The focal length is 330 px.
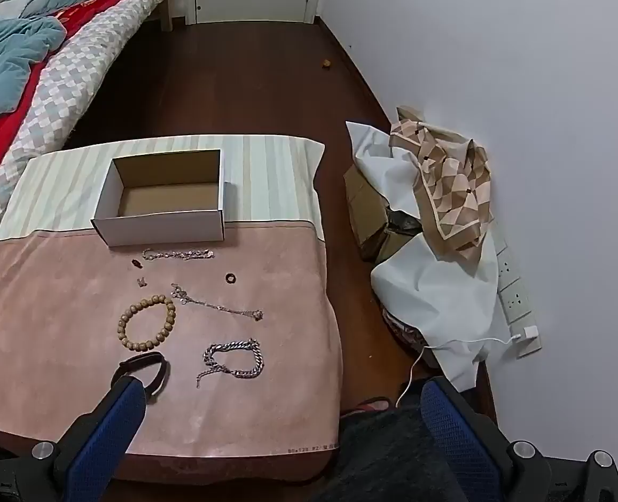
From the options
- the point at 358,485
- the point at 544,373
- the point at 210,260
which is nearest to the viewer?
the point at 358,485

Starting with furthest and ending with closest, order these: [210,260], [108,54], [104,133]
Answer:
[104,133], [108,54], [210,260]

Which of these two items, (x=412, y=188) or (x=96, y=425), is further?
(x=412, y=188)

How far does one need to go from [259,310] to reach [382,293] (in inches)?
20.18

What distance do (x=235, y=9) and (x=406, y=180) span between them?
1.95 meters

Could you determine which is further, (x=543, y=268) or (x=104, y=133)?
(x=104, y=133)

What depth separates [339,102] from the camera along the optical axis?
4.785ft

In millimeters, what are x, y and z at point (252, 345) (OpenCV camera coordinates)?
(-67, 112, 379)

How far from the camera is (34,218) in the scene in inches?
16.44

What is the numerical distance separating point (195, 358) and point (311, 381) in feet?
0.47

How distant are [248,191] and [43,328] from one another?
0.37 metres

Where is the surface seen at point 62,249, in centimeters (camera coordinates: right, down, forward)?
(-37.2, -1.3, 40.0)

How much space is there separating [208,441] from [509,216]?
800 mm

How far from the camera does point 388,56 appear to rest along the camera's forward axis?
1217 millimetres

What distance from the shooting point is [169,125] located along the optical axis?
120.5cm

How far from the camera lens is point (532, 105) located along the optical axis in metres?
0.58

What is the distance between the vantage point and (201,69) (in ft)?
4.86

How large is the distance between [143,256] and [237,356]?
193 mm

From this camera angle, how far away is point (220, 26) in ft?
6.08

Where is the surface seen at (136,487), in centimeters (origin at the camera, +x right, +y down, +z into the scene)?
(-40.9, 56.3, 55.8)

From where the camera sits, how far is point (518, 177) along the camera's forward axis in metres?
0.67

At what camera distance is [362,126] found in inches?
41.42

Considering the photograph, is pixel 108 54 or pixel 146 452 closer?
pixel 146 452
